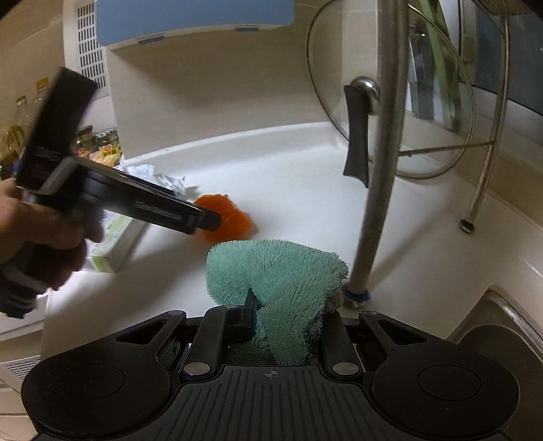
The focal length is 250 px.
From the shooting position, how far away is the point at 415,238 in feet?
0.94

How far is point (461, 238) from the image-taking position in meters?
0.28

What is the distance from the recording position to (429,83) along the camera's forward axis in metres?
0.33

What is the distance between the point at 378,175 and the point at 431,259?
17.6 centimetres

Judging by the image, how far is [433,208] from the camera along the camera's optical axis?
33.6cm

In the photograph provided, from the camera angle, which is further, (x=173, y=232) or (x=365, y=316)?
(x=173, y=232)

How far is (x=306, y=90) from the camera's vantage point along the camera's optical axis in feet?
1.49

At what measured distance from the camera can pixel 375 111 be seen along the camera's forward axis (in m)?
0.32

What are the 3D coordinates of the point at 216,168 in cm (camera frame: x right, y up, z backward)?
(-9.8, 12.4, -45.9)

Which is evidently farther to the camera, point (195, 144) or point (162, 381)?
point (195, 144)

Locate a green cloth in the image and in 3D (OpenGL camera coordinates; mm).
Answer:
[282,271], at (6, -15, -105)

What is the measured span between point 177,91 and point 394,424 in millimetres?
464

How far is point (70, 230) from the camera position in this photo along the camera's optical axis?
138 mm

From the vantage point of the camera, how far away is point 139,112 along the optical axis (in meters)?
0.35

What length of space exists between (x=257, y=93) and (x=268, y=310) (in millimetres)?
443

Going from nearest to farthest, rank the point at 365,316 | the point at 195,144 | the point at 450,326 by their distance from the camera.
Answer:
the point at 365,316 < the point at 450,326 < the point at 195,144

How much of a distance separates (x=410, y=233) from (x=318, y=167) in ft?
0.73

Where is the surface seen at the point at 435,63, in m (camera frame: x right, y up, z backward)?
(0.296, 0.304, -0.302)
